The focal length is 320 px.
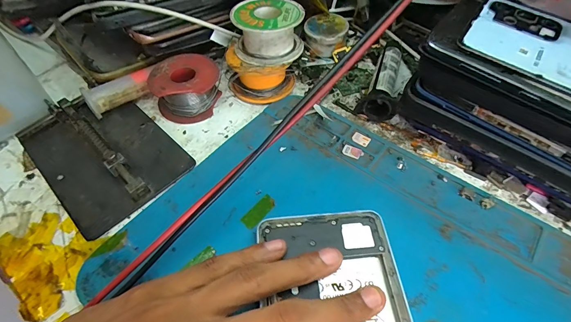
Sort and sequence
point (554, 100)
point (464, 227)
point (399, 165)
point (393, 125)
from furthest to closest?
1. point (393, 125)
2. point (399, 165)
3. point (464, 227)
4. point (554, 100)

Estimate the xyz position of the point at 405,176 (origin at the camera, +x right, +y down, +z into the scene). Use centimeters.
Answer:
(8.0, 1.0, 20.9)

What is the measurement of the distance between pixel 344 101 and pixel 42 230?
22.4cm

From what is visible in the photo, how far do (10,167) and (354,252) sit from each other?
23.8 centimetres

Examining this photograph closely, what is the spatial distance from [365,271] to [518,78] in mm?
127

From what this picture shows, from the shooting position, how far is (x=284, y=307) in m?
0.132

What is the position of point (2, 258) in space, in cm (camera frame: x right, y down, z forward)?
(-16.3, 5.6, 18.1)

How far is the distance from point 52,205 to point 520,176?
301 mm

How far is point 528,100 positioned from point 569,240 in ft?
0.287

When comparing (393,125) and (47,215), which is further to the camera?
(393,125)

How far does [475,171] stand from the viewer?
209 mm

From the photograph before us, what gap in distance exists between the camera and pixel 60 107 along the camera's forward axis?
236 millimetres

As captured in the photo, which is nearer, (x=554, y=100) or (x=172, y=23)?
(x=554, y=100)

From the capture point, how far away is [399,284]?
0.529 feet

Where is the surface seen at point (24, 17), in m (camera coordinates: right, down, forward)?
(-0.254, -0.139, 0.306)

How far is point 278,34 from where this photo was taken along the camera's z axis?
0.729ft

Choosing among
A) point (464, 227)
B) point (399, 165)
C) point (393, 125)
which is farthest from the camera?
point (393, 125)

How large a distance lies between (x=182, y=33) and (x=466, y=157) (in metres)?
0.232

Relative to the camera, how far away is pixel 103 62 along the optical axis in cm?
25.1

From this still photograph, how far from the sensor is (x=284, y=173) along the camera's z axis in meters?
0.213

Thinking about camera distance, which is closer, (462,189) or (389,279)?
(389,279)

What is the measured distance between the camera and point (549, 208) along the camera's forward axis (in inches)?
7.60

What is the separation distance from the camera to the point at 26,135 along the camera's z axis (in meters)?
0.230
